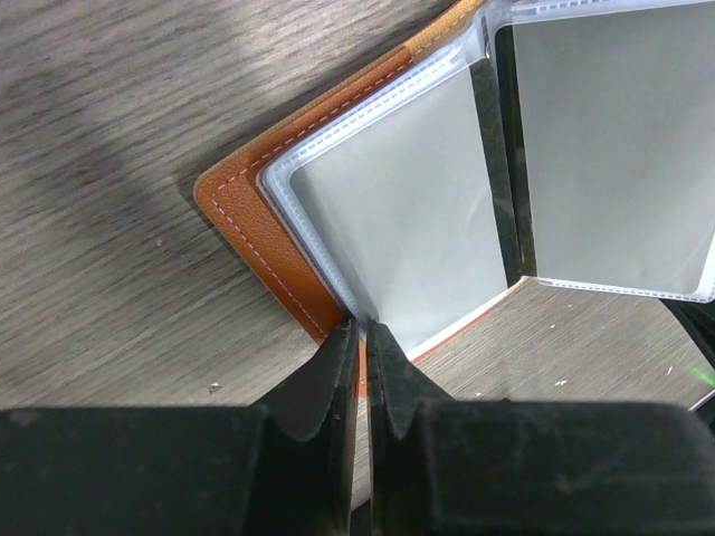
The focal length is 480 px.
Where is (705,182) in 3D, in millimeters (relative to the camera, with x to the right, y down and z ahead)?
(85, -21, 115)

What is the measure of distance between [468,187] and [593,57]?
1.65 inches

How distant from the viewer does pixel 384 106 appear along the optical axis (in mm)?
110

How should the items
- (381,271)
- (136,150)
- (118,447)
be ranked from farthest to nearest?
(381,271)
(136,150)
(118,447)

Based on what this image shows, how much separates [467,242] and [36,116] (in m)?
0.108

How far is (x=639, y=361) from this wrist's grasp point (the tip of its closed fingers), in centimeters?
22.0

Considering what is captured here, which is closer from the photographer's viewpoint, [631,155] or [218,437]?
[218,437]

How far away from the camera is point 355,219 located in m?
0.123

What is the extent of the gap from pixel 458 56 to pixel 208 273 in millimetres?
79

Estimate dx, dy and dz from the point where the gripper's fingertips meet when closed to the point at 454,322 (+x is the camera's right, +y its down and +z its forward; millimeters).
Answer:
(33, 0, 13)

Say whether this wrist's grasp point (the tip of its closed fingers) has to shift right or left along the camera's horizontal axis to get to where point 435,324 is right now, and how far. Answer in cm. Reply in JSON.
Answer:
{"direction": "right", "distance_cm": 2.6}

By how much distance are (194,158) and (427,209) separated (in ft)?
0.197

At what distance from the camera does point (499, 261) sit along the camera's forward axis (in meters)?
0.153

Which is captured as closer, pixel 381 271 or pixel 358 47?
pixel 358 47

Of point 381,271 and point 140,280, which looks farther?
point 381,271

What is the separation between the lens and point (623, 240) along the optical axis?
0.135 meters

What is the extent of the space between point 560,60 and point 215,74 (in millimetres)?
78

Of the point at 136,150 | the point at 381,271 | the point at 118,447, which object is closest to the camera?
the point at 118,447

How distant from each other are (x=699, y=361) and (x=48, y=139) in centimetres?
40.1

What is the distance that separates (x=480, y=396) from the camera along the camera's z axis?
0.217 m

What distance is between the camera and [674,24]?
9.8 centimetres

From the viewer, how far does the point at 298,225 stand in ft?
0.385

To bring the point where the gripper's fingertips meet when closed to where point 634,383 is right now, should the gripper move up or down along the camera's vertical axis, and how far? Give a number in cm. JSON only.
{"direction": "down", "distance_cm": 5.4}

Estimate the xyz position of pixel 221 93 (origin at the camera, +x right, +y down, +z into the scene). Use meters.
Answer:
(-0.028, -0.037, 0.101)

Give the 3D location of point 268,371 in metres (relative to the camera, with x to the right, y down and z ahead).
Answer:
(-0.027, 0.032, 0.148)

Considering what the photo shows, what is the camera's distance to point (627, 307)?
0.787 ft

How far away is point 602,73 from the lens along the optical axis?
0.109 m
